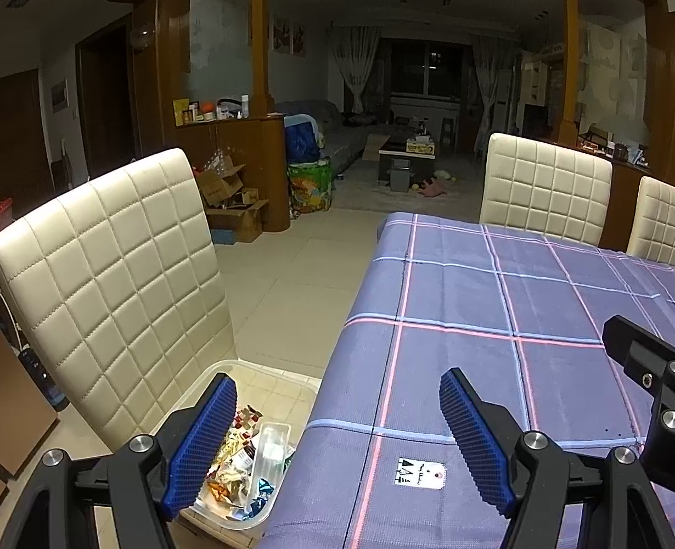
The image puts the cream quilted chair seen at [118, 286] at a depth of 0.43 metres.
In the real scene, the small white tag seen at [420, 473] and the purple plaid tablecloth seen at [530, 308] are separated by 0.32 metres, point to point.
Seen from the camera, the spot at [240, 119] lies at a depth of 2.13 metres.
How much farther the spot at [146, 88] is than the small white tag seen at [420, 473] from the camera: 1.77 metres.
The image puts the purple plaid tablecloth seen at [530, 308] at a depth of 0.45 metres.
